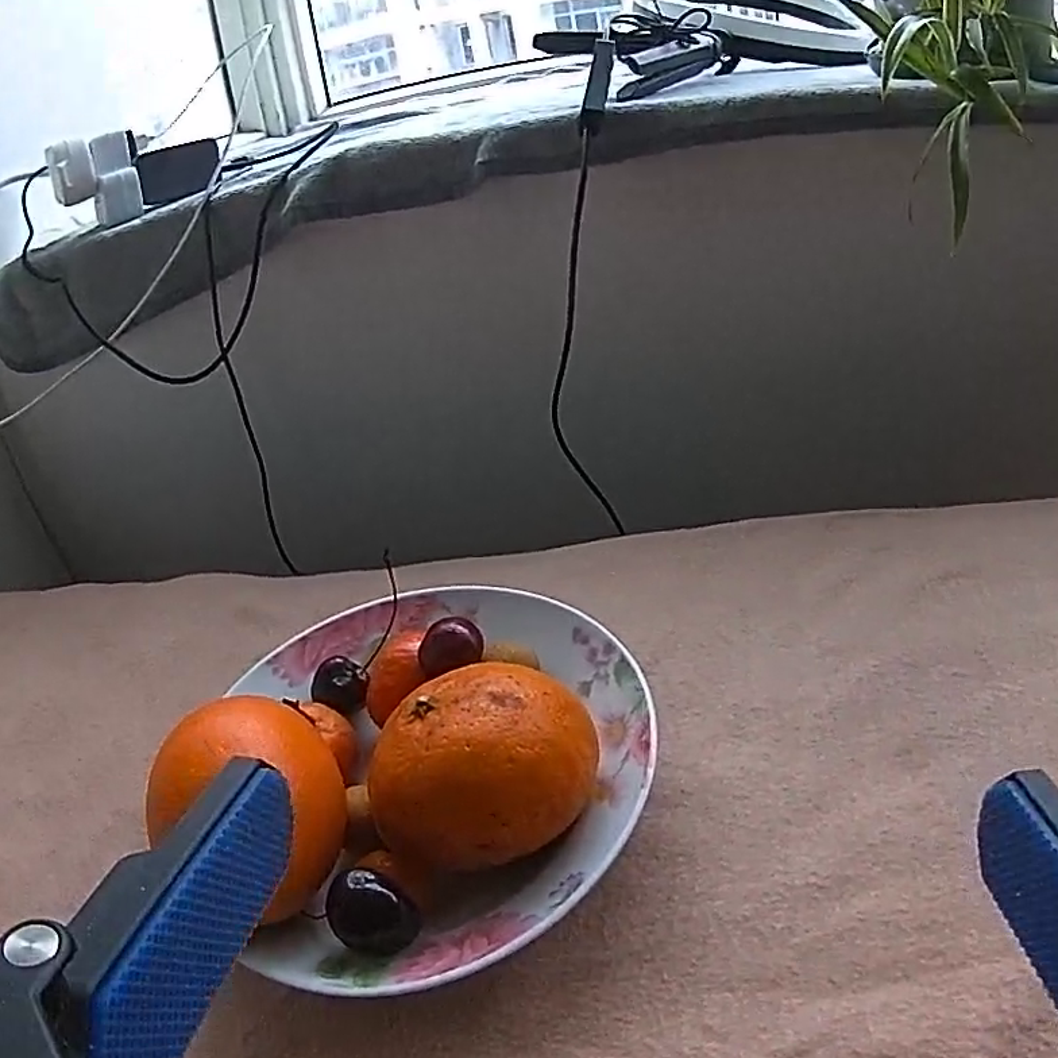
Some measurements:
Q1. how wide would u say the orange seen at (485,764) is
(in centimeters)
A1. 7.0 cm

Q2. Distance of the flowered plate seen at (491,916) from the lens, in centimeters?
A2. 22.4 cm

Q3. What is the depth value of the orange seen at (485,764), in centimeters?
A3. 22.1 cm

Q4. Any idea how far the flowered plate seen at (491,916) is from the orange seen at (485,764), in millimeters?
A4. 49 mm

